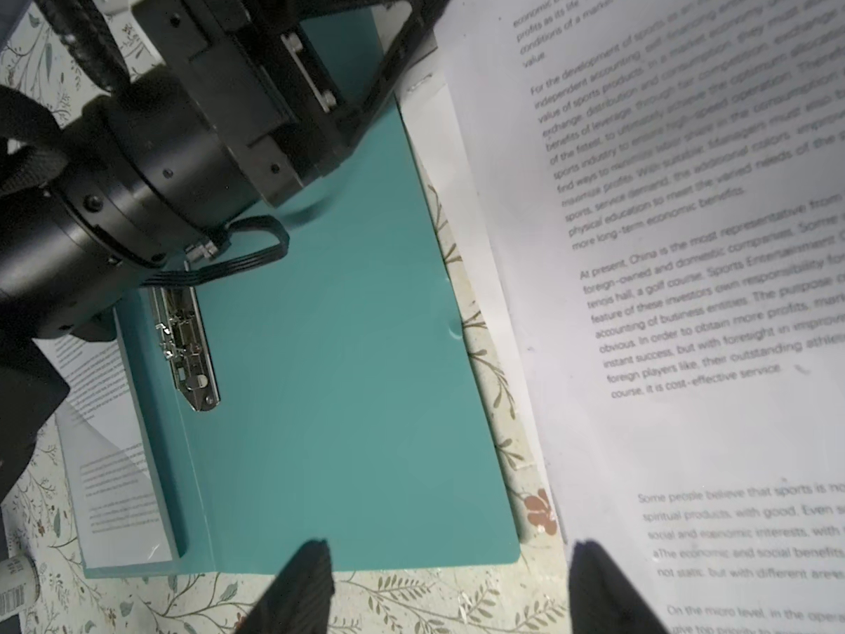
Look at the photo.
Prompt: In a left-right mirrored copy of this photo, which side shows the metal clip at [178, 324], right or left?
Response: Right

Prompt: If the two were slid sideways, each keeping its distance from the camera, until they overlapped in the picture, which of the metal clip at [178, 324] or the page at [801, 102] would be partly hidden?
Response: The metal clip

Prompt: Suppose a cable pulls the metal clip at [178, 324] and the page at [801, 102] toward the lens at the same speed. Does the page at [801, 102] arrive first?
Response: Yes

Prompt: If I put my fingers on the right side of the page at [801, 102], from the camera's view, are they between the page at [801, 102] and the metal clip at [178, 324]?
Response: No

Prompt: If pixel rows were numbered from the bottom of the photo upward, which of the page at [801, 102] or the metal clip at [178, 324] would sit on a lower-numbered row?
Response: The metal clip

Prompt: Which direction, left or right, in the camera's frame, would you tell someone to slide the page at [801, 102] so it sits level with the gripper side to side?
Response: Left

